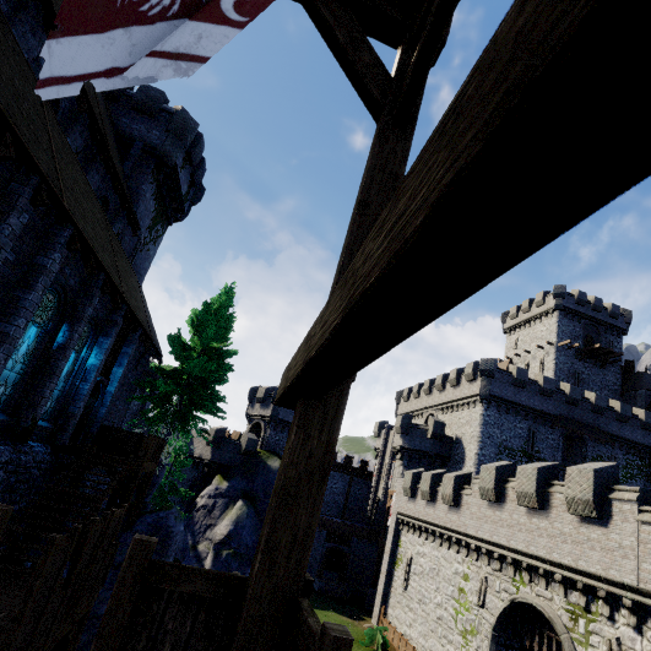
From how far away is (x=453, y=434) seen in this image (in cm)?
3880

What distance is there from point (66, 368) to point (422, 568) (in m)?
24.4

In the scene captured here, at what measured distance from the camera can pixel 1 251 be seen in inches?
343

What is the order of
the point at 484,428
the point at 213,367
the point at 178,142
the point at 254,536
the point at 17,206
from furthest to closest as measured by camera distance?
the point at 484,428
the point at 254,536
the point at 178,142
the point at 213,367
the point at 17,206

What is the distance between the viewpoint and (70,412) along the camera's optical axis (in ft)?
48.6

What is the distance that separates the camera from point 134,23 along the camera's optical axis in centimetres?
336

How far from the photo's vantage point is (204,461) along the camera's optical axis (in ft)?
129

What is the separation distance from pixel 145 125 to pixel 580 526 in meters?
30.6

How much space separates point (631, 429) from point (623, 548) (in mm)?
32229

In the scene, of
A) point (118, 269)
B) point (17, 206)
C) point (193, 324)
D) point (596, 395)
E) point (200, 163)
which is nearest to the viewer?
point (17, 206)

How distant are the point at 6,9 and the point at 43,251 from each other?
6792 mm

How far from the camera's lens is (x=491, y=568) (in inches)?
759

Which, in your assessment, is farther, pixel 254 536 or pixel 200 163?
pixel 254 536

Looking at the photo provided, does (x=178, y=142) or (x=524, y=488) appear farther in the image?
(x=178, y=142)

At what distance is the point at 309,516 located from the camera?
8.63ft

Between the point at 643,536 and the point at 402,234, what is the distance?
57.0 ft

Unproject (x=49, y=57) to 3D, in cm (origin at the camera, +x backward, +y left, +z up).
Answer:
(-327, 214, 207)

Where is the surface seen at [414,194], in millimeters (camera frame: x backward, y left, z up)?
(-983, -221, 317)

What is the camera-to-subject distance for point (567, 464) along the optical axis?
35.9 metres

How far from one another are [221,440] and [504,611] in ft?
94.3

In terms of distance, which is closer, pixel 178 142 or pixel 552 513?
pixel 552 513

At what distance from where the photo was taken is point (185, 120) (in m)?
25.3

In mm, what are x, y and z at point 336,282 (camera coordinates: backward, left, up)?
(-3283, -97, 340)
